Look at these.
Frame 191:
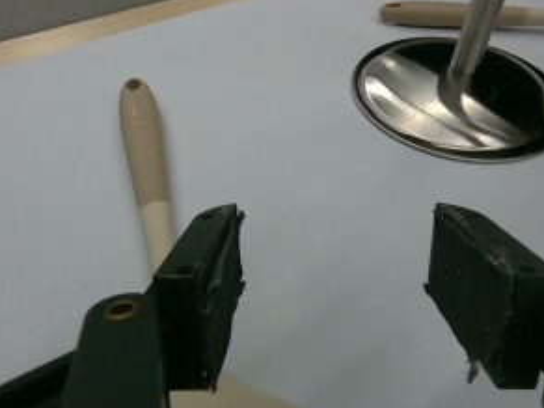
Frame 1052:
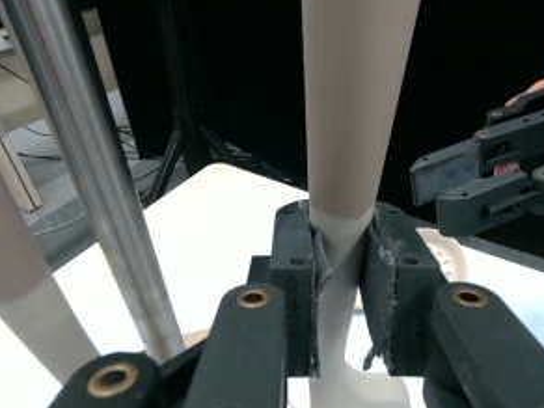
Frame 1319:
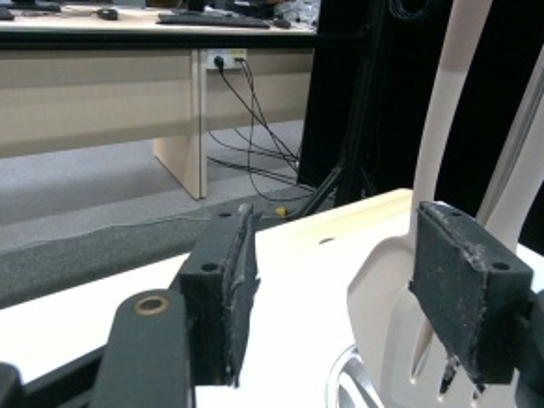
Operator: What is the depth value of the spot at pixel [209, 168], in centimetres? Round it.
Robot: 205 cm.
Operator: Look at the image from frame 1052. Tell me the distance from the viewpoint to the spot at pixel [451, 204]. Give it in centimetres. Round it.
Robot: 17 cm.
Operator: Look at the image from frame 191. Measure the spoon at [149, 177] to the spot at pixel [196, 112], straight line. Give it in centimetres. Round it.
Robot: 7 cm.
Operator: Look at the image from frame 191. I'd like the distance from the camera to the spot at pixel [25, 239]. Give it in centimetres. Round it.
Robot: 20 cm.
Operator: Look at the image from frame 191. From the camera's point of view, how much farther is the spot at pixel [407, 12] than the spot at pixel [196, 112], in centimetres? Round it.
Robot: 6 cm.
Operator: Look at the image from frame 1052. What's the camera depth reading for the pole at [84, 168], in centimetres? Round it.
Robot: 13 cm.
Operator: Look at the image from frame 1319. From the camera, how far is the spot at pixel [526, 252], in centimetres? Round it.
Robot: 53 cm.
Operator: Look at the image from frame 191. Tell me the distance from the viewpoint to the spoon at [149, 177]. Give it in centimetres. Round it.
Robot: 21 cm.
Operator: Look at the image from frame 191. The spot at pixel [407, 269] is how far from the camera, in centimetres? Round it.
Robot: 18 cm.
